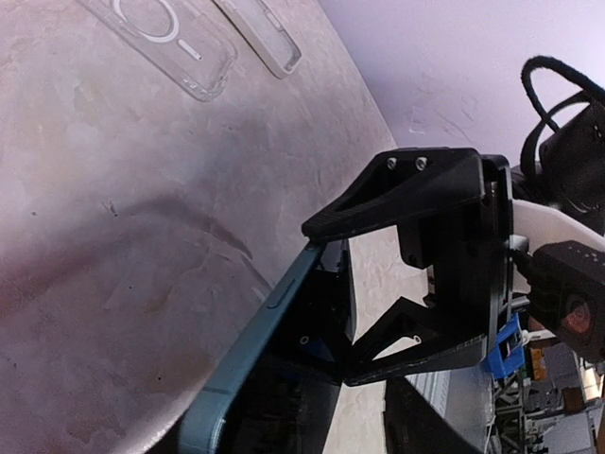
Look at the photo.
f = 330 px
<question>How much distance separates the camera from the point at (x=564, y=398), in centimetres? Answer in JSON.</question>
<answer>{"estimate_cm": 244.1}</answer>
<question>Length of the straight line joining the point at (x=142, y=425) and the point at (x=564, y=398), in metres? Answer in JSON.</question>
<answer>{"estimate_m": 4.055}</answer>
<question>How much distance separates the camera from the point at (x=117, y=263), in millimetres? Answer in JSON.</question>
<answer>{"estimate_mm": 127}</answer>
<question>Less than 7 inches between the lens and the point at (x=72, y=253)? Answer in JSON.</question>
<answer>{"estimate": true}</answer>
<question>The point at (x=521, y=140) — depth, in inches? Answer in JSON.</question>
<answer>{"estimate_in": 22.1}</answer>
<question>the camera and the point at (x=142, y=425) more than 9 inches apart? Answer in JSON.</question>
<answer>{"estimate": false}</answer>
